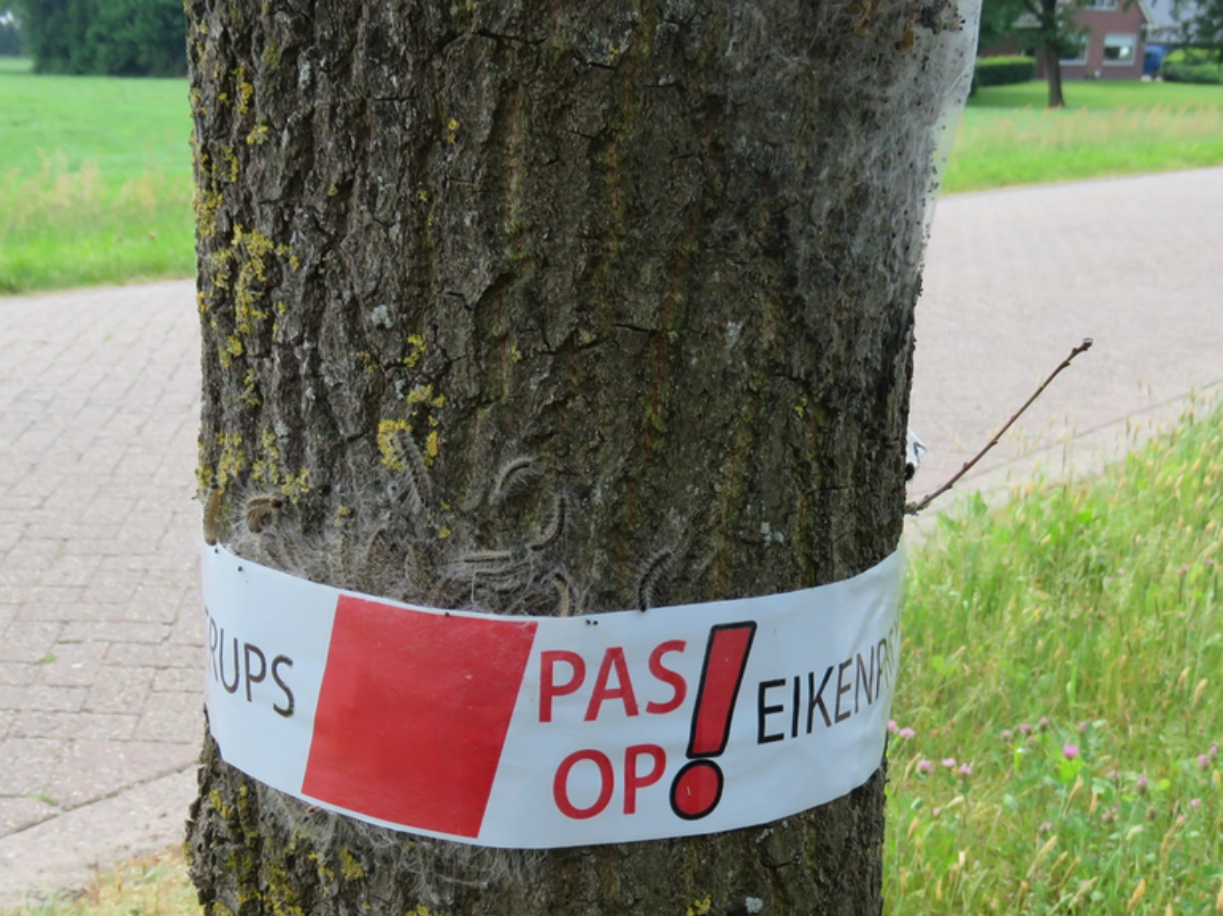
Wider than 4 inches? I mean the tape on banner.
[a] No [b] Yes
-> a
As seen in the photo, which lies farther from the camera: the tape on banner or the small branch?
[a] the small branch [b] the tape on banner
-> a
